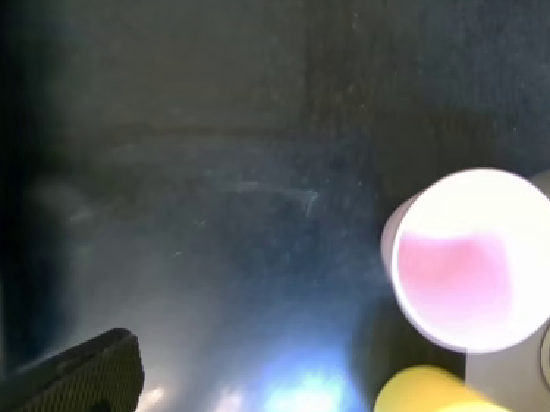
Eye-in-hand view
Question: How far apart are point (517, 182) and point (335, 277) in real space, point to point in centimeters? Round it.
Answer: 12 cm

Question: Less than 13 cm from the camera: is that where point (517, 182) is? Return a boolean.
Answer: False

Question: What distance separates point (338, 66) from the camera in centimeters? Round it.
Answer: 27 cm

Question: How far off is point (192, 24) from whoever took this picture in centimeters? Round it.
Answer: 27 cm

